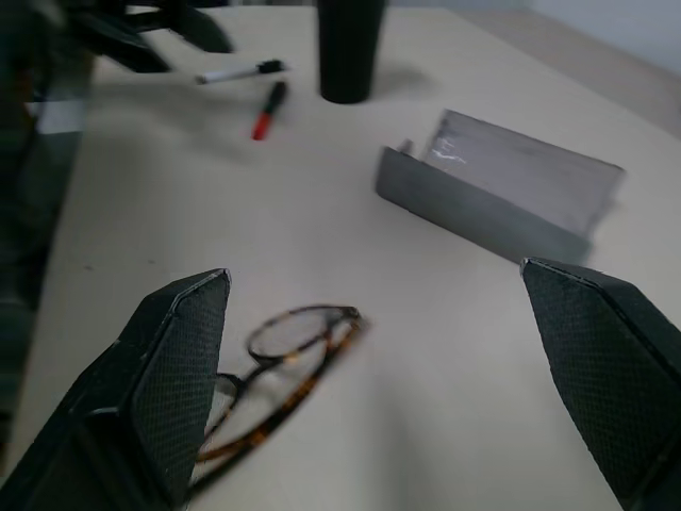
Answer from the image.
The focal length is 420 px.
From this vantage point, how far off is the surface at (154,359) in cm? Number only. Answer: 6.2
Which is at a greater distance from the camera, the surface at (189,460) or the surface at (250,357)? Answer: surface at (250,357)
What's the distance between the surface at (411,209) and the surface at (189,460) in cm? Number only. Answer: 26.7
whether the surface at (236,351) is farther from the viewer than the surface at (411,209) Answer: No.
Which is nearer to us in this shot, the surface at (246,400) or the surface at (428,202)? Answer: surface at (246,400)
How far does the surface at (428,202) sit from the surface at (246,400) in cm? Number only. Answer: 18.6
